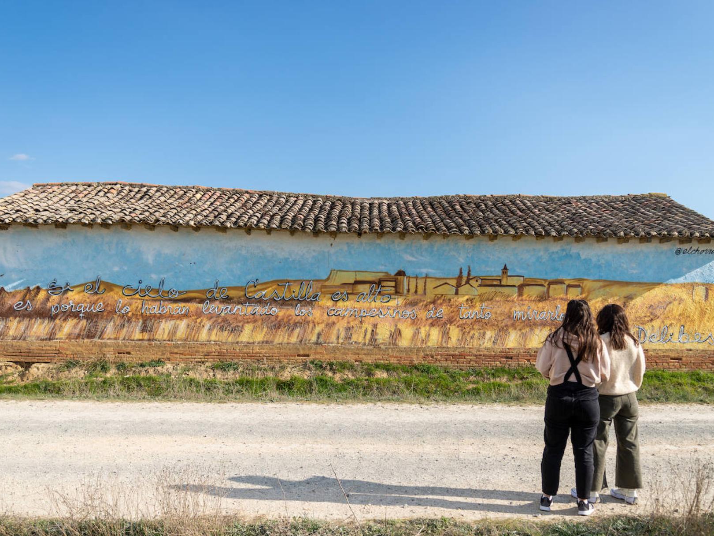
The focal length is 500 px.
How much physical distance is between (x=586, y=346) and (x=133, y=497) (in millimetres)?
4496

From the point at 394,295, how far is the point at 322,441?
20.8 ft

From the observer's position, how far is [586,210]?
14724 mm

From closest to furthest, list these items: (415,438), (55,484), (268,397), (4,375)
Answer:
(55,484), (415,438), (268,397), (4,375)

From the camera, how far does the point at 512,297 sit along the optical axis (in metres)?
12.9

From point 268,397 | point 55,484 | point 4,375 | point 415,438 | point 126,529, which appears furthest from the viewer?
point 4,375

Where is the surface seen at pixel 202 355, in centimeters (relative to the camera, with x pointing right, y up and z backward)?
(-374, -213, -1198)

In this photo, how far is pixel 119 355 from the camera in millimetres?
11857

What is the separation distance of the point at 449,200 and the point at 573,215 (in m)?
3.52

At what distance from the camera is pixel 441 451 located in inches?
253

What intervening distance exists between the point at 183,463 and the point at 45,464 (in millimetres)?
1546

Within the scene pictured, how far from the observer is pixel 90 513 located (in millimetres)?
4184

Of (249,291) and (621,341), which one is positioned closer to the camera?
(621,341)

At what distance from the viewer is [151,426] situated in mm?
7188

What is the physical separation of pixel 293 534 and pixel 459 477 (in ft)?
7.24

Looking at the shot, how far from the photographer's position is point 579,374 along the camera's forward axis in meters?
4.60

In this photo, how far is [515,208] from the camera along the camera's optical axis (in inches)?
577

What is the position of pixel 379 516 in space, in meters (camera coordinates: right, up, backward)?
(0.20, -2.25, -4.51)

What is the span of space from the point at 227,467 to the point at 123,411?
3.25 metres

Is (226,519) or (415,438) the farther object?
(415,438)

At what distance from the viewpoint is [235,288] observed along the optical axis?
484 inches

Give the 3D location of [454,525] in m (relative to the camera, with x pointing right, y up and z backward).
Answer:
(0.85, -2.24, -4.35)

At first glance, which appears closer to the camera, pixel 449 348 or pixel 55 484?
pixel 55 484
